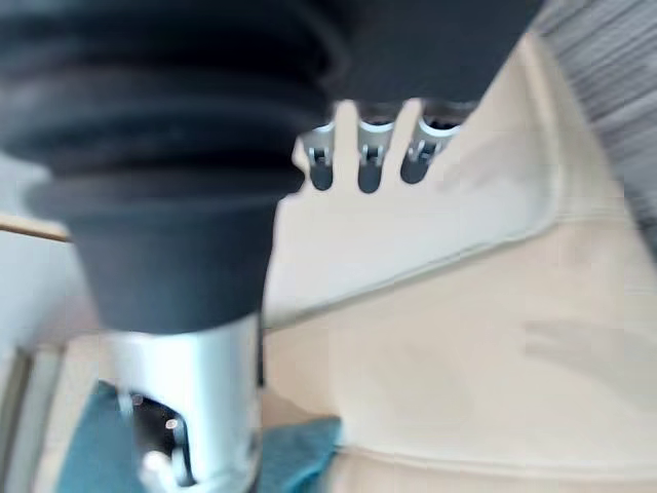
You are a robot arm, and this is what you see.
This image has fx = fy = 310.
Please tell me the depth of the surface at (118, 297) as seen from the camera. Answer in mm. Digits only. 66
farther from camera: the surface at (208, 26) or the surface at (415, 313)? surface at (415, 313)
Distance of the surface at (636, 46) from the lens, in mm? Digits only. 501
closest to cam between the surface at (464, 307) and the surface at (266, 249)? surface at (266, 249)
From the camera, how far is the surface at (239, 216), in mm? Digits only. 62
